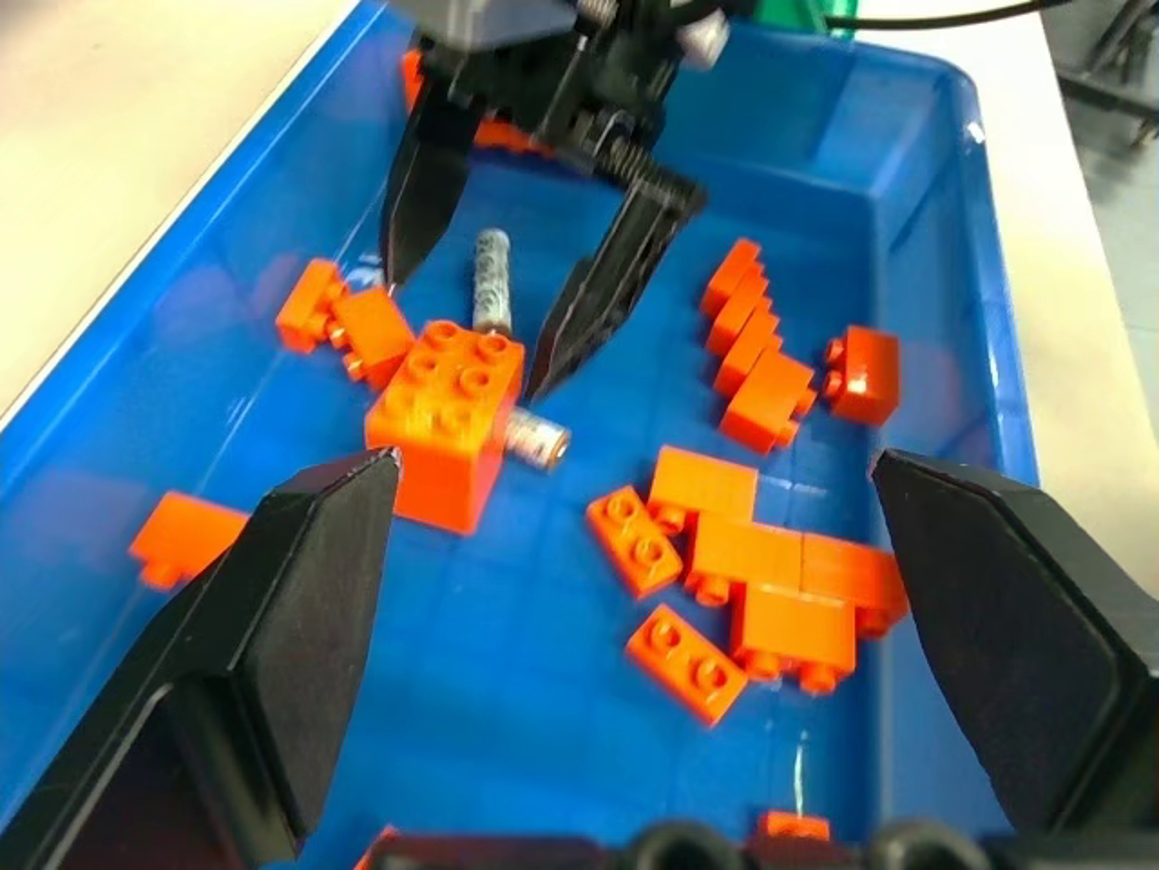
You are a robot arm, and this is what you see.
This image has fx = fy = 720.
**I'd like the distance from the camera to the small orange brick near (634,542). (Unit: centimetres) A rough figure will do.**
~19 centimetres.

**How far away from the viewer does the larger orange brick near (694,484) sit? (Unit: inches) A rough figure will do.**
~8 inches.

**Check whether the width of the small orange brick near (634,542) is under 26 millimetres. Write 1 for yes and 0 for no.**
1

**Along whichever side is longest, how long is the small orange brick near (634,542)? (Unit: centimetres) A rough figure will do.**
~3 centimetres.

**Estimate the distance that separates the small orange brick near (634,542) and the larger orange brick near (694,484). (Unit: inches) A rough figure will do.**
~1 inch.

